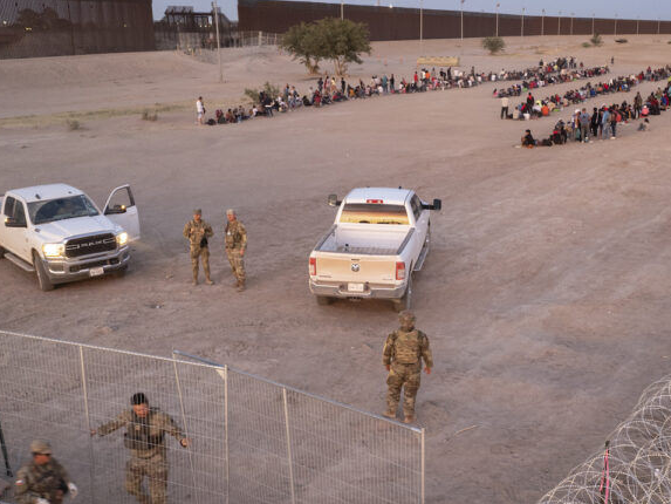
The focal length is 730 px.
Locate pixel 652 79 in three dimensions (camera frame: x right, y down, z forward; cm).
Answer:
(2605, -1419, 5807)

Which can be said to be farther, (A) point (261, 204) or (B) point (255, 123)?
(B) point (255, 123)

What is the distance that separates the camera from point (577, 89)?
2005 inches

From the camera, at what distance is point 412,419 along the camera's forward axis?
9207 millimetres

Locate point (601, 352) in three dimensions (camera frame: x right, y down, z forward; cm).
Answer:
(420, 157, 1103)

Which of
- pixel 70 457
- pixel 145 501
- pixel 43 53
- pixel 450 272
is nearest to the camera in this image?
pixel 145 501

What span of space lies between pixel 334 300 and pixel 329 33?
52.5m

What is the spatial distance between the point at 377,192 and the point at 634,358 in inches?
233

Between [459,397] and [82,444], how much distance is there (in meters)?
4.84

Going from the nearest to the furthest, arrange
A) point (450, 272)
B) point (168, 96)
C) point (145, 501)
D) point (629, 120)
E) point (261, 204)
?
point (145, 501), point (450, 272), point (261, 204), point (629, 120), point (168, 96)

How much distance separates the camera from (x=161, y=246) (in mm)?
17600

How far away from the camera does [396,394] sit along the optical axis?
9133 millimetres

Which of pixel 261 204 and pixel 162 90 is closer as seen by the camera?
pixel 261 204

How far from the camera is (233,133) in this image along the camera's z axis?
35.6 m

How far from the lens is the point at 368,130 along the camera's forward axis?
35.9 metres

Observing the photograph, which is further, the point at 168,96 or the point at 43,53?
the point at 43,53

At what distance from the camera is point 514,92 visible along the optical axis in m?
47.4

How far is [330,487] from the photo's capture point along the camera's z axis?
7.88 m

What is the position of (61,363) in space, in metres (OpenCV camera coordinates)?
(-4.03, 1.68, 11.30)

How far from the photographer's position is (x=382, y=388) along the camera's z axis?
10224 millimetres

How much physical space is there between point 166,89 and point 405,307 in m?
48.1

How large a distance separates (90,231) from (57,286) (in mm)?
1371

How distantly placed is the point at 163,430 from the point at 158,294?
744cm
